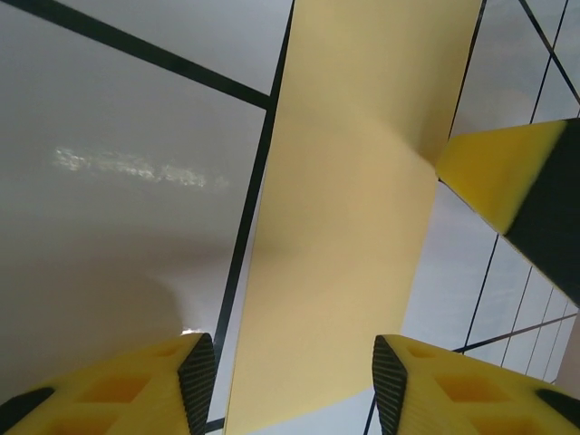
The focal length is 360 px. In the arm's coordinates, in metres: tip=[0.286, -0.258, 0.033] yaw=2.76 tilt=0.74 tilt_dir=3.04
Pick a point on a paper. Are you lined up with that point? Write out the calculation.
Paper: at (349, 227)
Spot straight below the gripper: (242, 315)
Error right in the picture ≈ 0.047 m
Error up in the picture ≈ 0.019 m
Picture right, in the arm's axes = (cos(yaw), sin(yaw)) = (cos(2.76), sin(2.76)) = (-0.928, 0.372)
Picture up, in the arm's axes = (-sin(yaw), cos(yaw)) = (-0.372, -0.928)
Move = error right × picture right + error up × picture up = 0.047 × (-0.928, 0.372) + 0.019 × (-0.372, -0.928) = (-0.051, 0.000) m
Target = tip + move = (0.286, -0.258) + (-0.051, 0.000) = (0.235, -0.258) m
Length of the move = √((-0.051)² + 0.000²) = 0.051 m
Lined up (within 0.02 m)? 0.051 ≥ 0.02, so no
